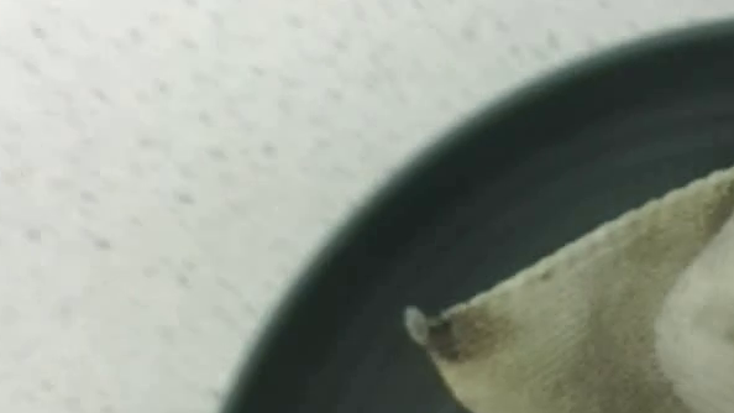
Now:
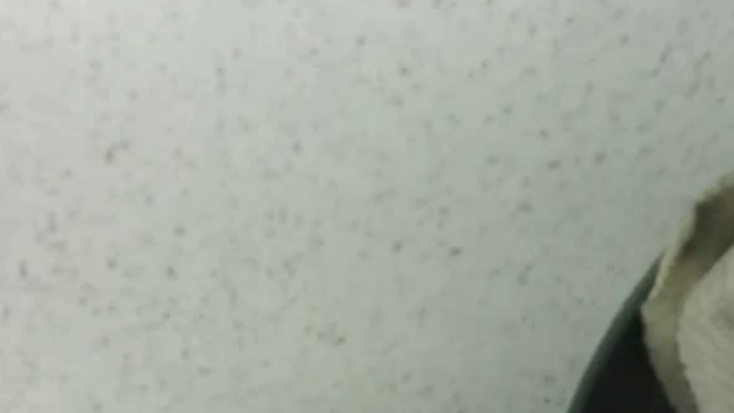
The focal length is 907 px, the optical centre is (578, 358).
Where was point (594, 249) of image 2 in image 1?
[266, 252]
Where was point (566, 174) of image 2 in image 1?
[233, 169]
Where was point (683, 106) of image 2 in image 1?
[364, 106]
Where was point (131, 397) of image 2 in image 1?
out of view
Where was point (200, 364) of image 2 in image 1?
out of view
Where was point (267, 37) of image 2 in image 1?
out of view
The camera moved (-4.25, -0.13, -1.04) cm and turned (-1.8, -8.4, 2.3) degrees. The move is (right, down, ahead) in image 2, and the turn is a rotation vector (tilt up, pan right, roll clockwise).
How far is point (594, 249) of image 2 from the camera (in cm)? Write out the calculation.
In image 1: (266, 252)
Lens distortion: small
With the camera's turn undone = (266, 252) rotated by (1.8, 8.4, -2.3) degrees = (403, 237)
Disparity in x = 403 - 594 = -191 px
Pixels from centre = 403 - 578 = -175 px
Depth = (focal length * move right - pixels from centre * move ahead) / disparity = (907 * (-4.25) - (-175) * (-1.04)) / (-191) = (-3854.75 - 182) / (-191) = -4036.75 / (-191) = 21.1 cm
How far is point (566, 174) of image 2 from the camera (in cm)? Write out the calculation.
In image 1: (233, 169)
Lens distortion: small
With the camera's turn undone = (233, 169) rotated by (1.8, 8.4, -2.3) degrees = (369, 159)
Disparity in x = 369 - 566 = -197 px
Pixels from centre = 369 - 578 = -209 px
Depth = (focal length * move right - pixels from centre * move ahead) / disparity = (907 * (-4.25) - (-209) * (-1.04)) / (-197) = (-3854.75 - 217.36) / (-197) = -4072.11 / (-197) = 20.7 cm
